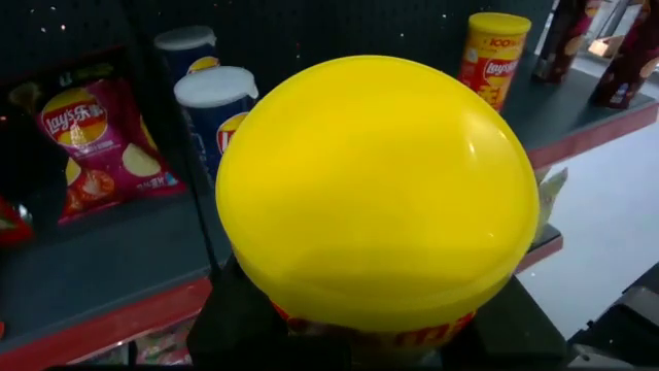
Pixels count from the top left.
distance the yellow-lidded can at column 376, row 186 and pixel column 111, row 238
I'd say 18 inches.
